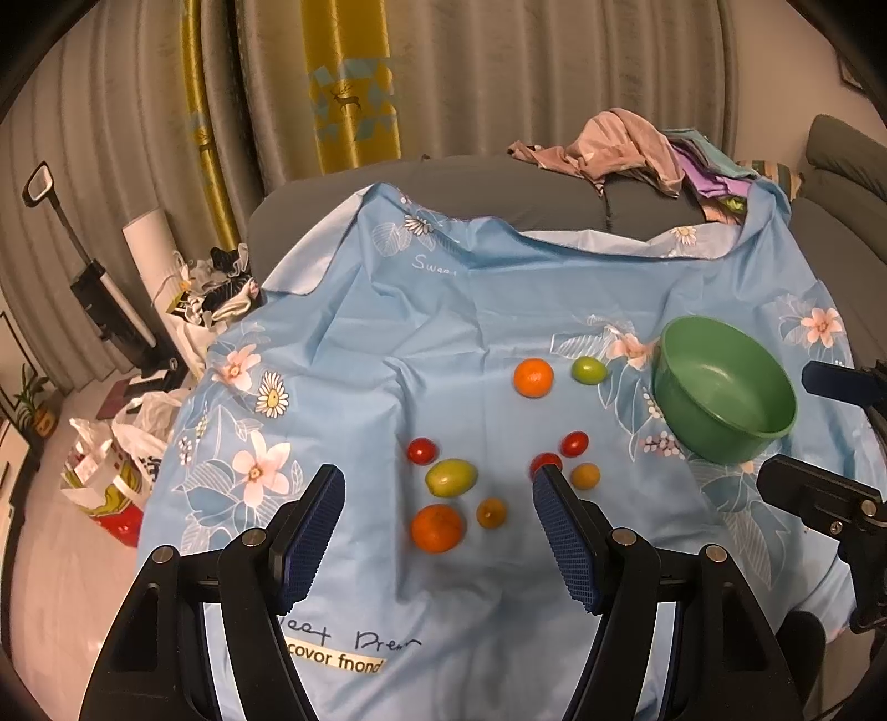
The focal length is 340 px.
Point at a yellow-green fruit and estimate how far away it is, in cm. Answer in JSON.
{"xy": [450, 476], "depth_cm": 29.6}
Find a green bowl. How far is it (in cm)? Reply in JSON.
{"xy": [725, 396], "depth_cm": 34.8}
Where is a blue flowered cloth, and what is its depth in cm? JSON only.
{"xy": [398, 321], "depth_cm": 51.1}
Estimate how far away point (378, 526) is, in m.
0.276
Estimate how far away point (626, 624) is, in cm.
4.7
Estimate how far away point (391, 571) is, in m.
0.238
